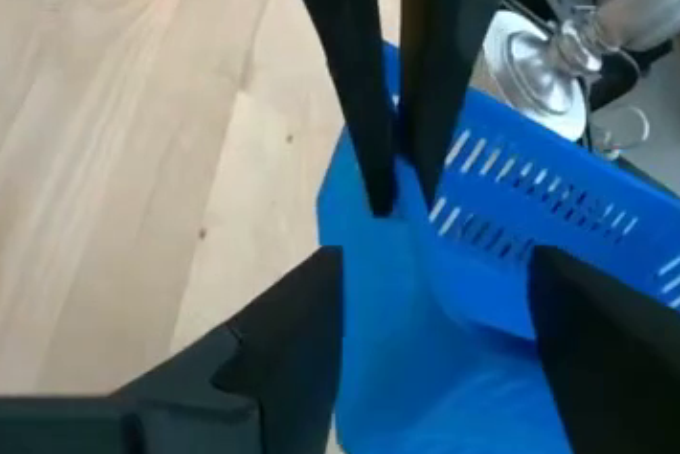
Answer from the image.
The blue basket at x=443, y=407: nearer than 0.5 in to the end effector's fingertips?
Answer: nope
